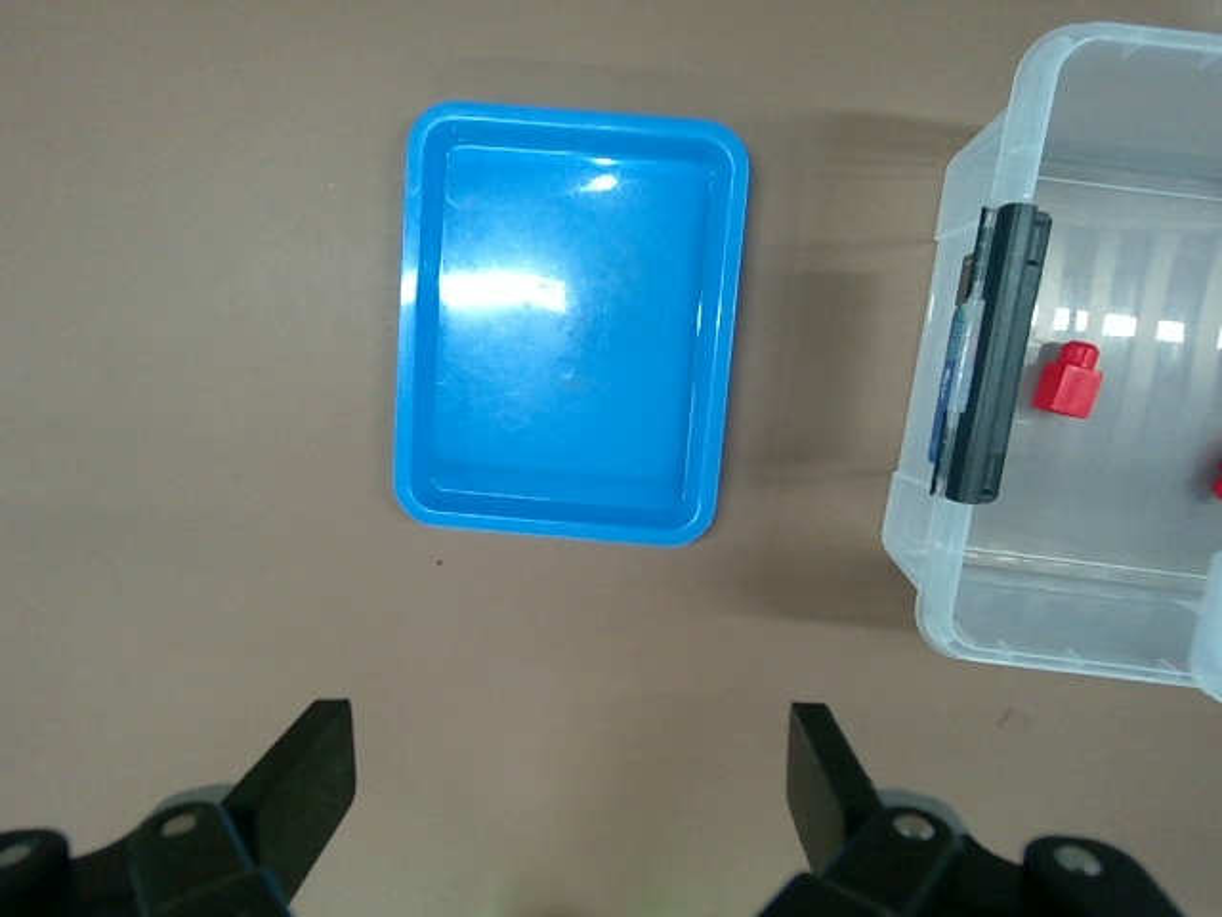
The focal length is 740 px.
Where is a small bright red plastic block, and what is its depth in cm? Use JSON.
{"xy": [1072, 381], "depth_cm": 57.2}
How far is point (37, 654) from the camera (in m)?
0.67
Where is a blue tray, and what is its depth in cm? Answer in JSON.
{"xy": [575, 237], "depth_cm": 60.1}
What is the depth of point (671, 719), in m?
0.67
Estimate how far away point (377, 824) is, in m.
0.69
